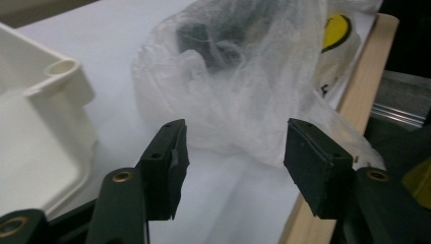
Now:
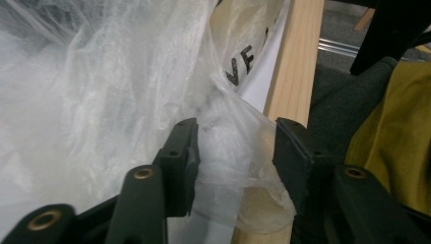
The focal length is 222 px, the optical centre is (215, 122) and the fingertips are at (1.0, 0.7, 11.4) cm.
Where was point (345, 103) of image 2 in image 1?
[402, 148]
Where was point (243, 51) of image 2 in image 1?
[322, 87]
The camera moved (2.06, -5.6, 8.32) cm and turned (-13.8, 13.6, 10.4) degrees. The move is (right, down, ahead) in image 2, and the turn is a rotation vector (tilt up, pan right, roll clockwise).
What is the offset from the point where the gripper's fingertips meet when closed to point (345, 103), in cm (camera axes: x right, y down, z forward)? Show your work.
Same point in image 1: (402, 148)
Lens distortion: small
With the camera's turn undone = (402, 148) rotated by (13.8, -13.6, -10.4) degrees = (325, 69)
Parallax in y = 69 - 103 = -34 px
Pixels from centre = 69 - 122 = -53 px
Depth = (focal length × move down - pixels from centre × move ahead) / parallax = (222 × (-5.6) - (-53) × 8.32) / (-34) = (-1243.2 - (-440.96)) / (-34) = -802.24 / (-34) = 23.6 cm
Right of the camera = (x - centre x) × depth / focal length = (345 - 215) × 23.6 / 222 = 13.8 cm
Down from the camera = (y - centre y) × depth / focal length = (103 - 122) × 23.6 / 222 = -2.0 cm
Offset = (right, down, depth) - fingertips = (13.8, -2.0, 23.6) - (1.0, 0.7, 11.4) = (12.8, -2.7, 12.2) cm
Between the fingers? no
